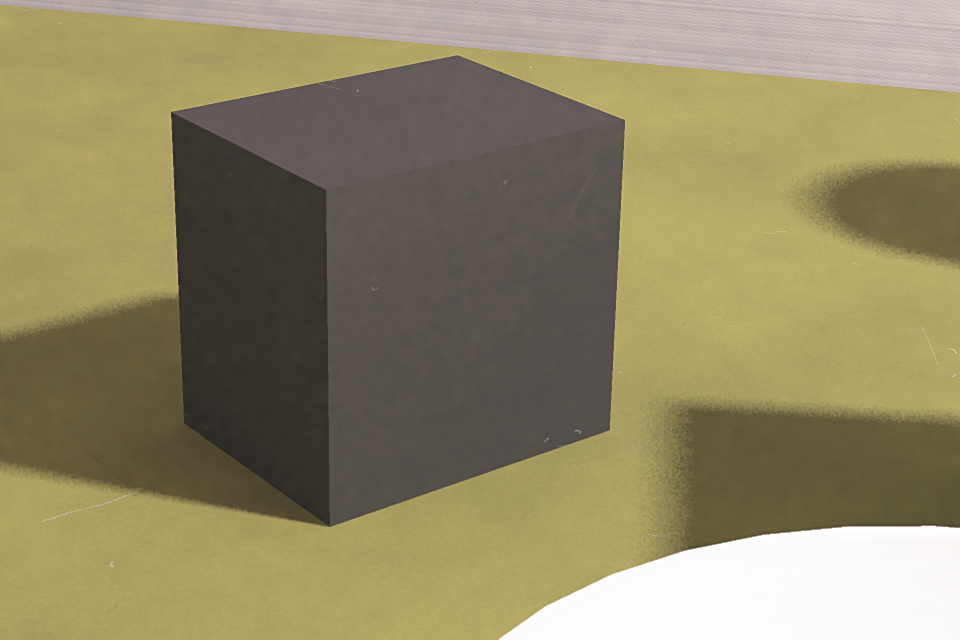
1. Does the surface at [404, 237] lie farther from the camera than the surface at [790, 134]? True or false?
false
2. Quick one: depth of the block located at [396, 279]? Report lengths in centimeters. A rough figure will do. Tell me briefly.
Approximately 36 centimetres.
3. Which is nearest the camera out of the surface at [546, 85] and the surface at [247, 216]? Tell me briefly.
The surface at [247, 216], it seems.
4. Report the depth value at the surface at [484, 610]. Report lengths in centimeters. A rough figure will do. Tell me briefly.
Depth: 35 centimetres.
